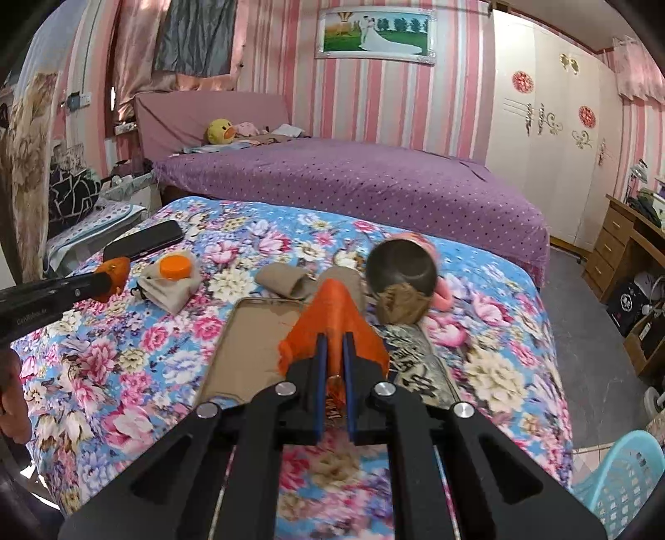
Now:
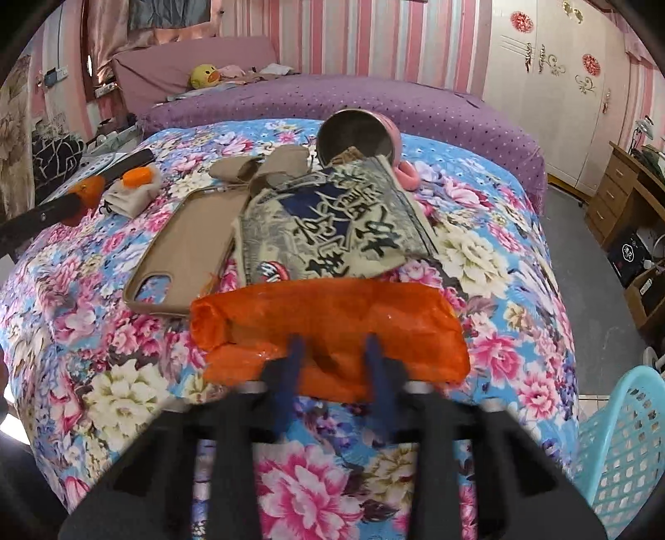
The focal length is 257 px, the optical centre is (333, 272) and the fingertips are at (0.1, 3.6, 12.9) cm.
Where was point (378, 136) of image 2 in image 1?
[422, 265]
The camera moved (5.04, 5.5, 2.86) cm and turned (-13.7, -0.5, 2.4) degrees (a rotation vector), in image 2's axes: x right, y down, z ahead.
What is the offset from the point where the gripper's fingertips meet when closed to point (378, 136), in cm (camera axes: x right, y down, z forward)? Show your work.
Match in image 1: (422, 265)
Lens distortion: too large to triangulate
Depth: about 20.6 cm
Right of the camera: about 4.1 cm
Down from the camera: about -12.3 cm
Offset = (right, down, depth) - fingertips = (4.1, -12.3, 20.6) - (0.1, 3.6, 12.9) = (4.0, -15.9, 7.7) cm
If I closed now, would that point be between the fingertips? no
